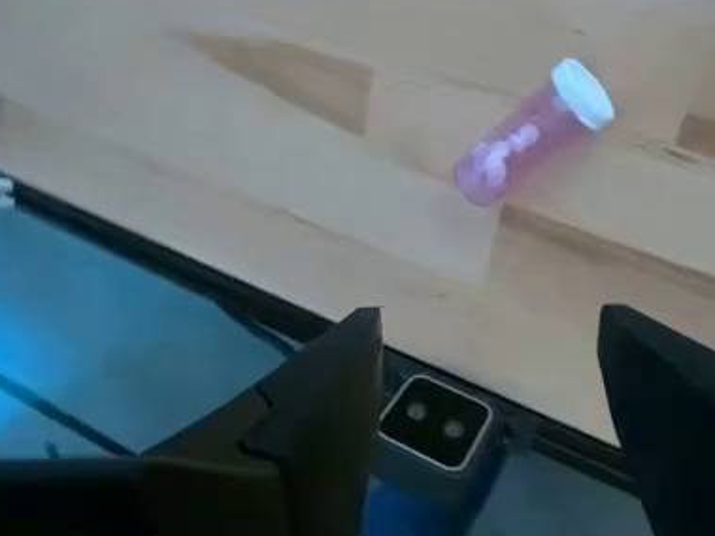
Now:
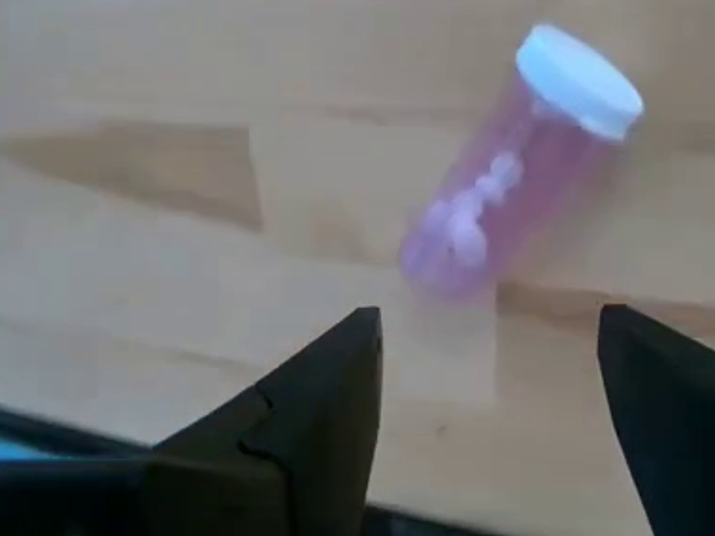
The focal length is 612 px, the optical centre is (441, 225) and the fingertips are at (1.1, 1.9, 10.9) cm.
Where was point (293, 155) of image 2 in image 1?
[397, 93]
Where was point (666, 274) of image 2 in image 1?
[606, 219]
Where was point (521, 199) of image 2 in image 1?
[534, 154]
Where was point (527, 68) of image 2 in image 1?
[556, 80]
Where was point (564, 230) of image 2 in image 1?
[554, 180]
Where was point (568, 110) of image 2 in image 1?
[573, 109]
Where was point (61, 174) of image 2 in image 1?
[228, 66]
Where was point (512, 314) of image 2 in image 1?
[510, 225]
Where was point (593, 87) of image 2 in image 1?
[589, 100]
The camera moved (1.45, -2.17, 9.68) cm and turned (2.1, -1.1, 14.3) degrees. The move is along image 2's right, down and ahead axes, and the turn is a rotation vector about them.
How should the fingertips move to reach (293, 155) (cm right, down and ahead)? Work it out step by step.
Same point in image 1: (397, 93)
Lens distortion: small
With the camera's turn undone = (397, 93) rotated by (-2.1, 1.1, -14.3) degrees = (381, 130)
Shift in x = 381 - 293 = 88 px
Pixels from centre = 381 - 441 = -60 px
Depth = (focal length · move right - pixels from centre · move ahead) / shift = (612 · 1.45 - (-60) · 9.68) / 88 = (887.4 - (-580.8)) / 88 = 1468.2 / 88 = 16.7 cm
Right of the camera = (x - centre x) · depth / focal length = (293 - 441) · 16.7 / 612 = -4.0 cm
Down from the camera = (y - centre y) · depth / focal length = (155 - 225) · 16.7 / 612 = -1.9 cm
Offset = (right, down, depth) - fingertips = (-4.0, -1.9, 16.7) - (1.1, 1.9, 10.9) = (-5.1, -3.8, 5.8) cm
Between the fingers? no
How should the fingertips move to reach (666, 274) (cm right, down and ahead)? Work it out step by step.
Same point in image 1: (606, 219)
Lens distortion: small
With the camera's turn undone = (606, 219) rotated by (-2.1, 1.1, -14.3) degrees = (615, 199)
Shift in y = 199 - 274 = -75 px
Pixels from centre = 199 - 225 = -26 px
Depth = (focal length · move down - pixels from centre · move ahead) / shift = (612 · (-2.17) - (-26) · 9.68) / (-75) = (-1328.04 - (-251.68)) / (-75) = -1076.36 / (-75) = 14.4 cm
Right of the camera = (x - centre x) · depth / focal length = (666 - 441) · 14.4 / 612 = 5.3 cm
Down from the camera = (y - centre y) · depth / focal length = (274 - 225) · 14.4 / 612 = 1.2 cm
Offset = (right, down, depth) - fingertips = (5.3, 1.2, 14.4) - (1.1, 1.9, 10.9) = (4.2, -0.7, 3.5) cm
Between the fingers? no
